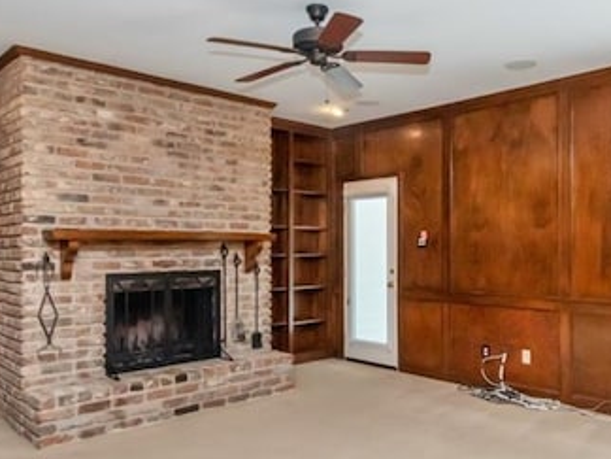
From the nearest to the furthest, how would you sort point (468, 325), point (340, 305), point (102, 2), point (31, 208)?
point (102, 2)
point (31, 208)
point (468, 325)
point (340, 305)

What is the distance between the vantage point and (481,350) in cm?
552

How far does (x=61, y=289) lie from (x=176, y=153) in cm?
146

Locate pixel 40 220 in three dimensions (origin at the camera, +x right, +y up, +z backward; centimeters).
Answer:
(-189, 5, -466)

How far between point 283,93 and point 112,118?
1488mm

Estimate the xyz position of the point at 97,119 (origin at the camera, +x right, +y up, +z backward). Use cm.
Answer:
(-158, 83, -496)

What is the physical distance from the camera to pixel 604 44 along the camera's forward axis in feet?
13.5

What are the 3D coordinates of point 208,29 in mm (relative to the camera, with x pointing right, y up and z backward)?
(-602, 1276, -4092)

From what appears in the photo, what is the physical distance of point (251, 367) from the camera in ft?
17.4

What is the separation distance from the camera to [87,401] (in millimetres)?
4393

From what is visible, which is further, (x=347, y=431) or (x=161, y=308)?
(x=161, y=308)

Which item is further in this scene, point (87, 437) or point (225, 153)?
point (225, 153)

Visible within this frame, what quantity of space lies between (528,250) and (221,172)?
9.38ft

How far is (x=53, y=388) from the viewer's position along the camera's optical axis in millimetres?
4539

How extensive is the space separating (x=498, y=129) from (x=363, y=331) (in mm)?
2762

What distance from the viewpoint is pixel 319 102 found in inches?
235

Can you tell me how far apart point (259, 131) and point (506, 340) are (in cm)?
307

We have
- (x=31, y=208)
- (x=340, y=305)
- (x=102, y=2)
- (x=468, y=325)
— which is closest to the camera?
(x=102, y=2)

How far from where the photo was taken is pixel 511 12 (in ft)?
11.9

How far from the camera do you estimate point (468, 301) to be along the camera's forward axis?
18.5 feet

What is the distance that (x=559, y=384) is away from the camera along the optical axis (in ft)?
15.9

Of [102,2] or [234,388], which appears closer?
[102,2]

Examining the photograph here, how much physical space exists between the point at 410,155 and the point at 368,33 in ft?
7.99
